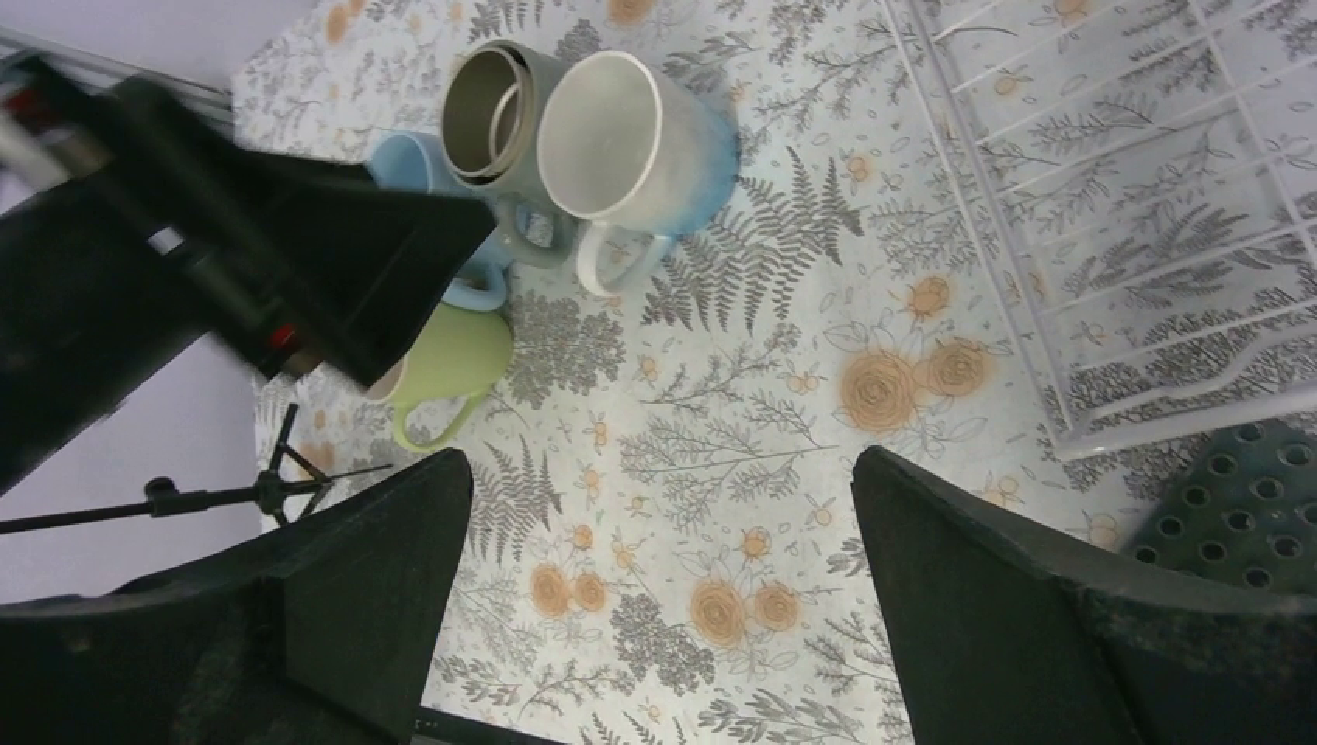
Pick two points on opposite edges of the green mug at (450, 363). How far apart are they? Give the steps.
True size ≈ 11.0 cm
Opposite edges: (393, 433), (492, 314)
Size in pixels = √((492 - 393)² + (433 - 314)²) = 155 px
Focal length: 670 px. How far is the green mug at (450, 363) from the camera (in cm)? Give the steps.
Distance from the camera = focal length · true size / size in pixels = 670 · 11.0 / 155 = 47.5 cm
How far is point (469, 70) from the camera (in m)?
0.421
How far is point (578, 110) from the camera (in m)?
0.388
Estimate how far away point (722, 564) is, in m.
0.417
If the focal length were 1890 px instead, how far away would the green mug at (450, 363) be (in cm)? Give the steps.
Distance from the camera = focal length · true size / size in pixels = 1890 · 11.0 / 155 = 134.1 cm
